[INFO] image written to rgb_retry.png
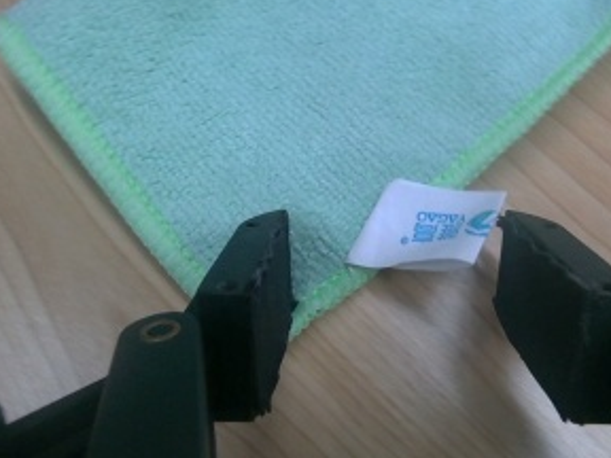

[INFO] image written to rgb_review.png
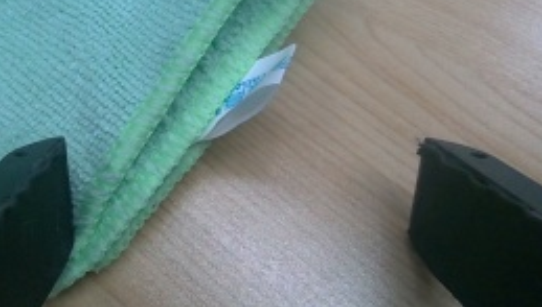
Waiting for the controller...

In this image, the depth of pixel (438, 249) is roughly 87 mm.
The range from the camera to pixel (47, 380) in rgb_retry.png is 113 mm.
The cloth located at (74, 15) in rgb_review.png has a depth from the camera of 94 mm.
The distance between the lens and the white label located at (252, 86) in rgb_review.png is 89 mm.
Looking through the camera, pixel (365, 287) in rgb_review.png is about 101 mm away.
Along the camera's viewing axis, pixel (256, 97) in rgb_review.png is 89 mm out.
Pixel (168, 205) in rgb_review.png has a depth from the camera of 105 mm.
